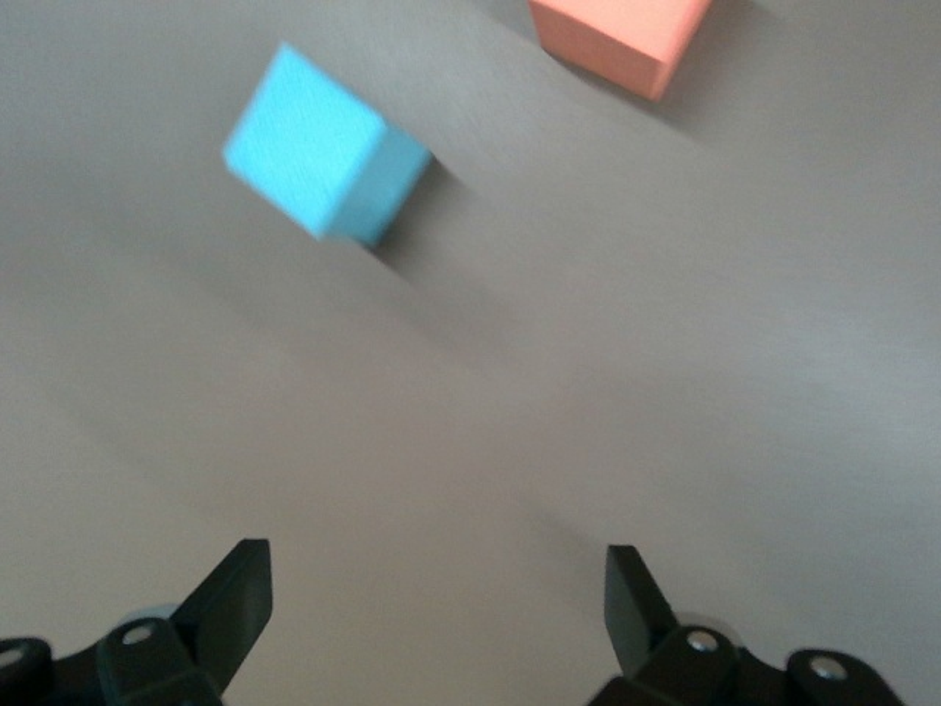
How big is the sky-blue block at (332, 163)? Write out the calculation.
True size ~ 8.6 cm
Endpoints: (250, 102), (396, 211)
Apparent size = sqrt((396 - 250)**2 + (211 - 102)**2) = 182 px
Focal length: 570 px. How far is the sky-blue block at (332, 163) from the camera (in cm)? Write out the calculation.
Depth = focal length * true size / apparent size = 570 * 8.6 / 182 = 26.9 cm
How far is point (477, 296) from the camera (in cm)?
30.7
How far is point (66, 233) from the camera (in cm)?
35.8
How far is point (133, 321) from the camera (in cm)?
35.8
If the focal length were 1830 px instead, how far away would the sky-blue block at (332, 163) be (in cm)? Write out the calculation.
Depth = focal length * true size / apparent size = 1830 * 8.6 / 182 = 86.5 cm
